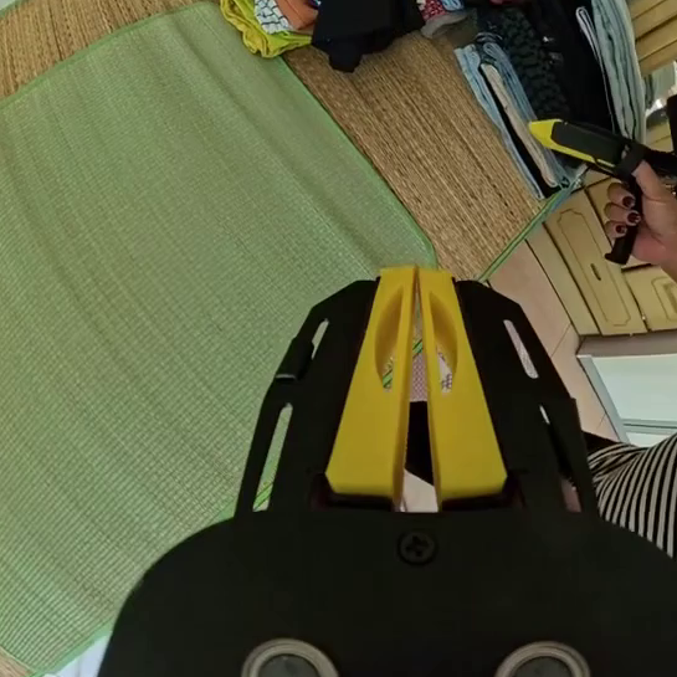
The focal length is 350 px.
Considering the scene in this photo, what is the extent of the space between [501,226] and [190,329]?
58.2 cm

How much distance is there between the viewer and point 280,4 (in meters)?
0.386

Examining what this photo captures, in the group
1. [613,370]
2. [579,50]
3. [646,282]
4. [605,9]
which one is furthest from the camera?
[613,370]

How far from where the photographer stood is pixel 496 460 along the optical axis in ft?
0.214

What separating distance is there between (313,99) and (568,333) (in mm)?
1531

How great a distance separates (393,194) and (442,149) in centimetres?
16.4

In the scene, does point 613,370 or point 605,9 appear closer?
point 605,9

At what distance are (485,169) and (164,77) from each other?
2.030ft

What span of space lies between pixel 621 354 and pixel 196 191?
1632 mm

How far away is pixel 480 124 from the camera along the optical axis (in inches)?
24.28

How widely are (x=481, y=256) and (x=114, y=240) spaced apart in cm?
59.4

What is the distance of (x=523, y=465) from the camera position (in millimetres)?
63

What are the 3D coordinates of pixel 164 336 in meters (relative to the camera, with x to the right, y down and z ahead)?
(-0.227, 0.002, 0.436)

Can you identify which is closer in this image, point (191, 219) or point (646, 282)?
point (191, 219)

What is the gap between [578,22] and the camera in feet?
1.242

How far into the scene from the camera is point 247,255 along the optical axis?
0.471 metres

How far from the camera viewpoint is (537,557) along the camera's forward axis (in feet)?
0.149

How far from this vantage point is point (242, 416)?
1.516ft

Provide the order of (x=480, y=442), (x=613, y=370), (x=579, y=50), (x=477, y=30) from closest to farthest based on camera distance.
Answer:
1. (x=480, y=442)
2. (x=579, y=50)
3. (x=477, y=30)
4. (x=613, y=370)

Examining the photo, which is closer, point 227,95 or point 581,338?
point 227,95

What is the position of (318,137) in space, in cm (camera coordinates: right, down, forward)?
(-4.4, -31.7, 50.5)

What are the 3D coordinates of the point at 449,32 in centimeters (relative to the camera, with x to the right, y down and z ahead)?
(22.7, -72.5, 59.9)

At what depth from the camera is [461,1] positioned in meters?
0.503
